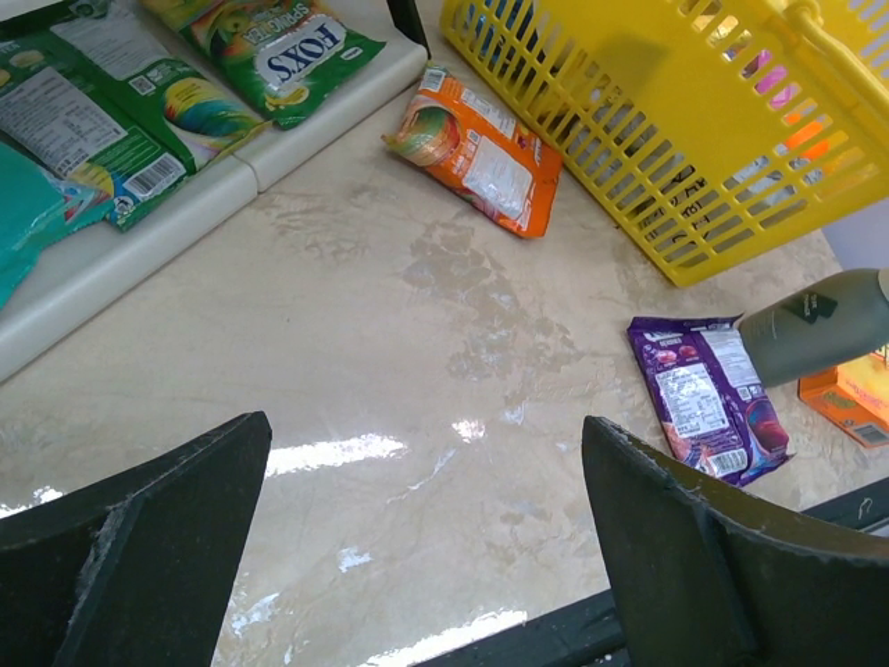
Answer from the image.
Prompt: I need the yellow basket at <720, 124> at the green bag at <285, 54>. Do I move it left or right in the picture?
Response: left

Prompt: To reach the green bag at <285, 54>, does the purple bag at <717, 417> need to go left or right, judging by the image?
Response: left

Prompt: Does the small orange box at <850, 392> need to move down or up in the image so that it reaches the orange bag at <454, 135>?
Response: up

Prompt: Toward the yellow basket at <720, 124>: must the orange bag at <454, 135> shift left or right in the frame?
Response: right

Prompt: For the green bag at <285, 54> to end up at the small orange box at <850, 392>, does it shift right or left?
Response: right

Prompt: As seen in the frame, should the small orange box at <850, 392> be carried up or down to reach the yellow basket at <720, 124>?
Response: up

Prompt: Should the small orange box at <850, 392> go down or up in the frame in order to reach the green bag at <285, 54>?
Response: up

